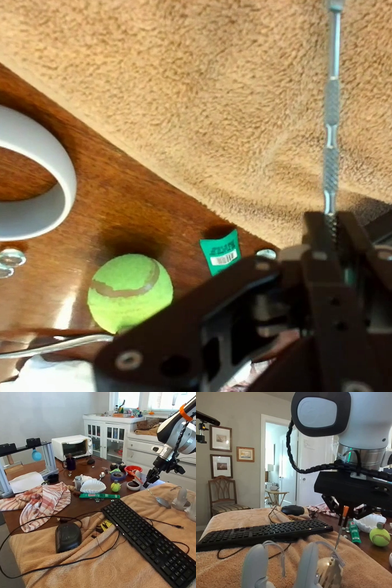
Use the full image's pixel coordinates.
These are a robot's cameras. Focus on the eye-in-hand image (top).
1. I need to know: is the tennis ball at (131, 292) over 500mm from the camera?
No
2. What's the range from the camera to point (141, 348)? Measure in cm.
Roughly 9.0cm.
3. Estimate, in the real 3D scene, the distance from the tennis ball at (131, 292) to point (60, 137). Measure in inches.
4.8in or so.
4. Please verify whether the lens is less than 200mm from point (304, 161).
No
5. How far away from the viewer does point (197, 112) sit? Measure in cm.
Somewhere near 24.3cm.
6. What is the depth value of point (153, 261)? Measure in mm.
Point (153, 261) sits about 335mm away.
